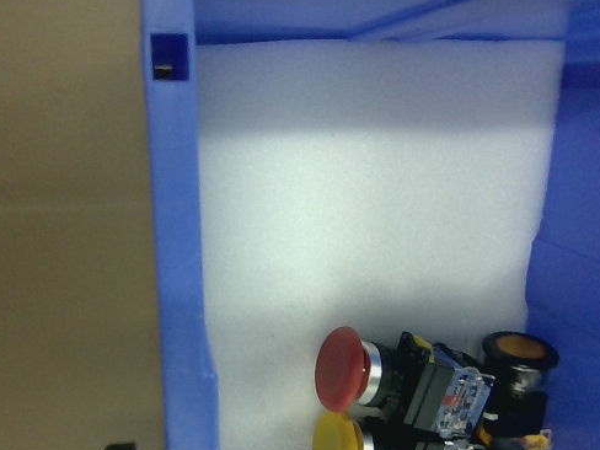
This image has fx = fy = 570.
Question: how far apart the spot at x=10, y=123 and the spot at x=54, y=21
Report lengths in centimeters. Digits only.
Answer: 4.3

Question: Guess how far the spot at x=52, y=289 is from the lens. Report lengths in centimeters. Digits only.
Answer: 23.5

Question: Of the spot at x=10, y=123 and the spot at x=427, y=80, which sits deeper in the scene?
Answer: spot at x=427, y=80

Question: In this picture, how far from the camera is the spot at x=337, y=368? Report lengths in centimeters. Digits only.
Answer: 26.0

Question: What depth would a depth sensor at the camera report for the spot at x=32, y=198? Report lengths in centimeters. Digits only.
Answer: 22.5

Question: Give me the direct distance from the spot at x=52, y=289 to the spot at x=427, y=80. Report lengths in centimeters. Digits only.
Answer: 18.8

